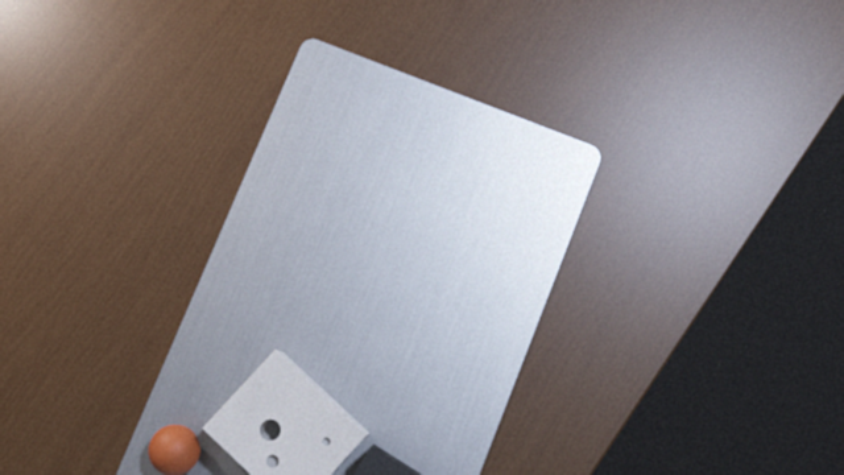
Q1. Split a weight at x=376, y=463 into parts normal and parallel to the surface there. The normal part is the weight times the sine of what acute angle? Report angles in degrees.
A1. 90°

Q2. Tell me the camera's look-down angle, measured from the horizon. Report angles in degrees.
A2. 81°

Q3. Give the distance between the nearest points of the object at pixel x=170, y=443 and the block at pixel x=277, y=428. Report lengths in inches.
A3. 0.5 inches

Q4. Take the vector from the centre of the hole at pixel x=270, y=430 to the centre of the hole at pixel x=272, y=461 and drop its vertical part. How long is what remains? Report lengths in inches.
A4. 0.9 inches

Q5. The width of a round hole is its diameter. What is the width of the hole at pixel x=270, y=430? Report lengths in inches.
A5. 0.6 inches

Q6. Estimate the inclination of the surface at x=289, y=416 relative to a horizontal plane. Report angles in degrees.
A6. 0°

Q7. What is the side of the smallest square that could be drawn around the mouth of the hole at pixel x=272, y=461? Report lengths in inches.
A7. 0.4 inches

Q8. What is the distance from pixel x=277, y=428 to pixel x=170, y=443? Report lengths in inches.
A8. 3.2 inches

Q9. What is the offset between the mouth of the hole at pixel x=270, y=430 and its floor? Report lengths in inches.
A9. 1.0 inches

